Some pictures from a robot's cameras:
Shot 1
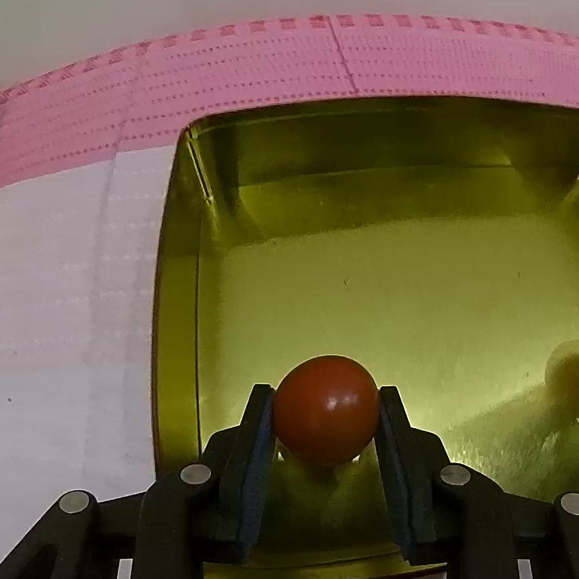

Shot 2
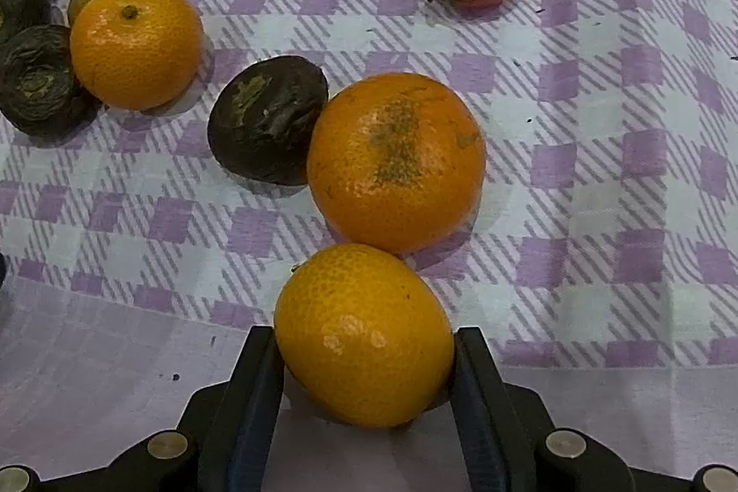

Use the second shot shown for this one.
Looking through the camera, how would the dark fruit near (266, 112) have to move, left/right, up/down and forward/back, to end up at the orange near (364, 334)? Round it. Right 0.02 m, then down 0.05 m, then back 0.03 m.
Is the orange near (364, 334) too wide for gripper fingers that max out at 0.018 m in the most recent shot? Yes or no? Yes.
